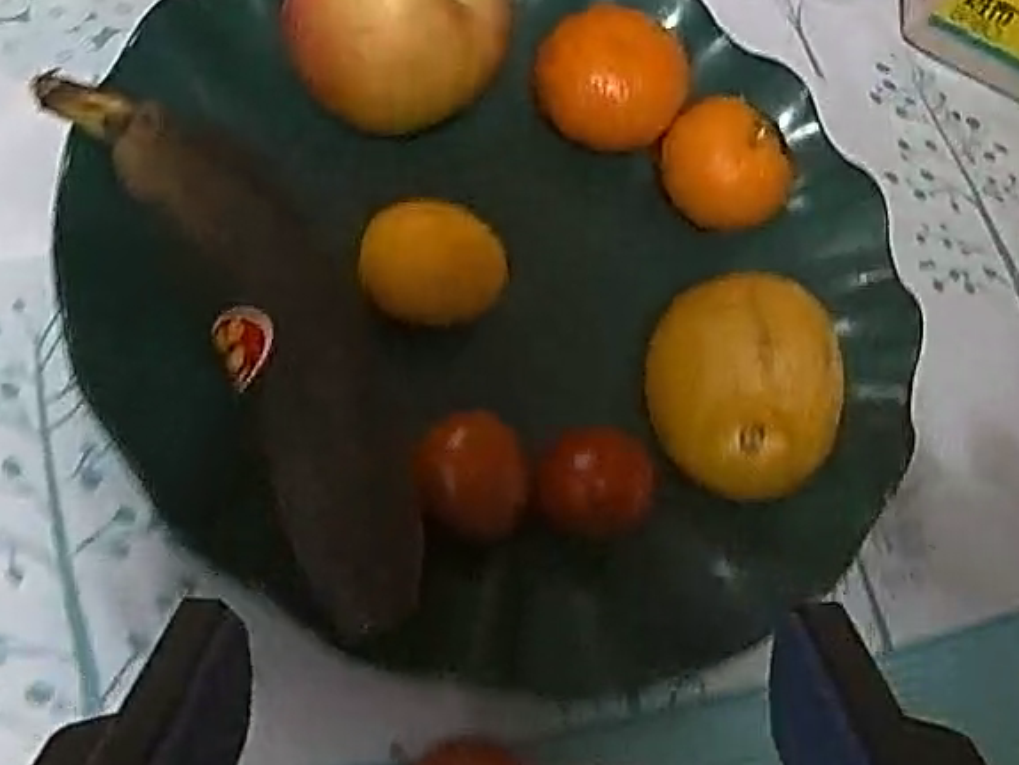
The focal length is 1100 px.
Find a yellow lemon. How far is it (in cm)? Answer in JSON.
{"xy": [744, 384], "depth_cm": 25.5}
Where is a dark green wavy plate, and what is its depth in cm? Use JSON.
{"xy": [556, 616], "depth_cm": 25.3}
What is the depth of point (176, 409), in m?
0.243
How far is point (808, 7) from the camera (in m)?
0.410
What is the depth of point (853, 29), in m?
0.412
